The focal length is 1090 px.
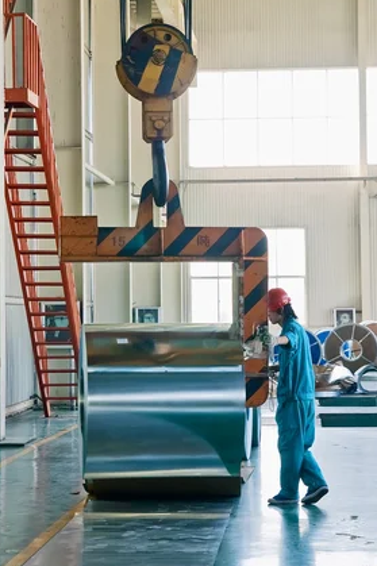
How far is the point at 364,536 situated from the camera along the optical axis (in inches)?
290

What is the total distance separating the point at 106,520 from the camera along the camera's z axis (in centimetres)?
798

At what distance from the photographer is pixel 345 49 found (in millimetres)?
31192

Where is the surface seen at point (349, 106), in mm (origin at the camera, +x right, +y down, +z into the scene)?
(4601, -5061, 31061)

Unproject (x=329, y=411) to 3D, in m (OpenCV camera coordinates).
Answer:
(2.06, 1.88, 16.13)

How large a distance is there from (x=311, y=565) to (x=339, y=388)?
14024 mm

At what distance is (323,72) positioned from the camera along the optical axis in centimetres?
3121

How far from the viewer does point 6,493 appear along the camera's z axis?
9260 mm

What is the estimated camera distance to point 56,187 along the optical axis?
49.6 ft

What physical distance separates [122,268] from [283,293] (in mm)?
14285

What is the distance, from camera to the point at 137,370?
8.60 metres

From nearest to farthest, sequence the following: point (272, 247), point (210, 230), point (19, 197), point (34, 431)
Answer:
point (210, 230) → point (34, 431) → point (19, 197) → point (272, 247)

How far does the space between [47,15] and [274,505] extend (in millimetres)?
11600

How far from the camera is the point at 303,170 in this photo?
31104 millimetres

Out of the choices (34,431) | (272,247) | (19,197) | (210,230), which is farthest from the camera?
(272,247)

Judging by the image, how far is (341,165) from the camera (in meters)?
31.1

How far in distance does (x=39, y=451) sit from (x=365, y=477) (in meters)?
3.72

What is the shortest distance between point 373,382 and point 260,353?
46.0 feet

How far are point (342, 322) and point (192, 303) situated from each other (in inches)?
168

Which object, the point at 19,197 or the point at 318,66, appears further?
the point at 318,66

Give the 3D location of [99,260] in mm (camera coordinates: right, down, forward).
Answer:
(-652, -168, 7997)

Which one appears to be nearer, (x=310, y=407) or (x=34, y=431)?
(x=310, y=407)

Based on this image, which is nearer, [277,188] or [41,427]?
[41,427]
